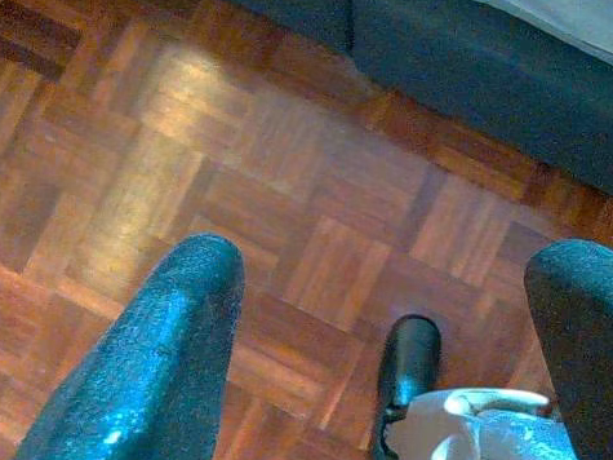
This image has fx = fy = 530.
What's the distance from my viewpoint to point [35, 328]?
721 millimetres
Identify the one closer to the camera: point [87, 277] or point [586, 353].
point [586, 353]
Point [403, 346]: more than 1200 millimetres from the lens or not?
no
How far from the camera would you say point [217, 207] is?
702 millimetres
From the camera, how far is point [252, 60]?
705 millimetres
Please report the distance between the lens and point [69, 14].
743 millimetres
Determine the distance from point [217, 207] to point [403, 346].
302 millimetres
